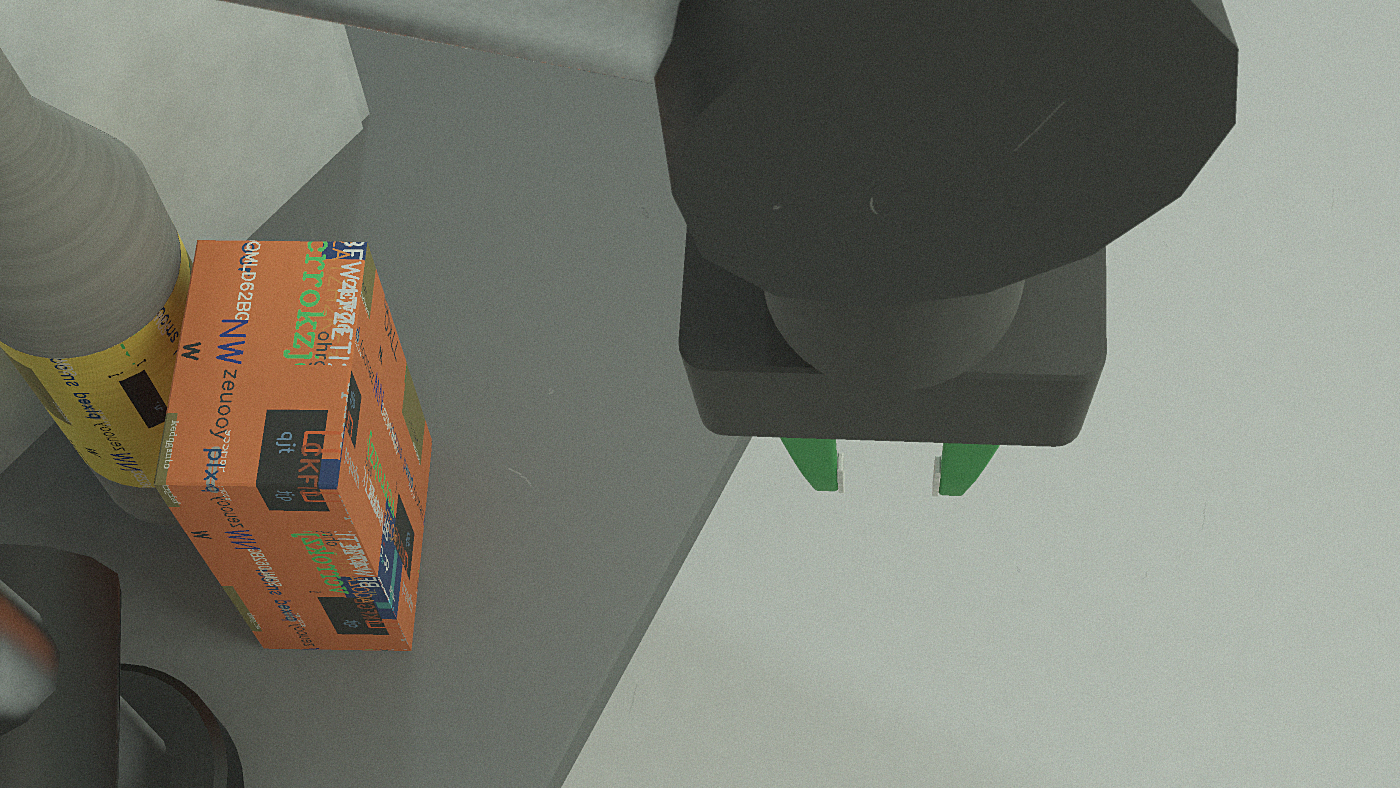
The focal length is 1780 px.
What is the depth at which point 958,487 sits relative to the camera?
1.710 feet

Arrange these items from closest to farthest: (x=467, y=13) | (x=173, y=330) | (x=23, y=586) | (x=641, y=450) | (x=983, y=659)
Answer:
(x=467, y=13) → (x=23, y=586) → (x=173, y=330) → (x=641, y=450) → (x=983, y=659)

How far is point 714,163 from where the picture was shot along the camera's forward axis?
0.229 metres

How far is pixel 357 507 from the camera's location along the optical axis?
630 mm

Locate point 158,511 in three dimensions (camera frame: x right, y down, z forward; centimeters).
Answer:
(-22.9, 5.0, 75.6)

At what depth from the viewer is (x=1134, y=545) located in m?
1.485

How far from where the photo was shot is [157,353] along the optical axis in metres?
0.658

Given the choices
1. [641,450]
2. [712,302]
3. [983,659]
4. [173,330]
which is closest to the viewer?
[712,302]

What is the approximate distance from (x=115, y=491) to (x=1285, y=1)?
4.467 feet

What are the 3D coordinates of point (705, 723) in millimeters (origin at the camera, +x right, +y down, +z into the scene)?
(4, 262, 1418)

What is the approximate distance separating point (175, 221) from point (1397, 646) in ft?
3.506

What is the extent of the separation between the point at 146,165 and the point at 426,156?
0.498 feet

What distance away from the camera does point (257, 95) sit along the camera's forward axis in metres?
0.780

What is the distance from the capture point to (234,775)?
0.697 meters

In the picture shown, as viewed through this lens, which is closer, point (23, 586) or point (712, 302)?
point (712, 302)

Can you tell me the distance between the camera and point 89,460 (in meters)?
0.725

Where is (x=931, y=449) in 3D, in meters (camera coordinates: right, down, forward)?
(0.198, 0.048, 1.528)

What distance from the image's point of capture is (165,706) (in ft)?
2.281

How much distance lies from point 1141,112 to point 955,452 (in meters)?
0.260

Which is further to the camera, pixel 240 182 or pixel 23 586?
pixel 240 182

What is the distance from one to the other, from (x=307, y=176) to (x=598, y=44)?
64.1cm

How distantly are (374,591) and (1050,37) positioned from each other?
0.509 m

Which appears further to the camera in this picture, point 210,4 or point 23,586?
point 210,4
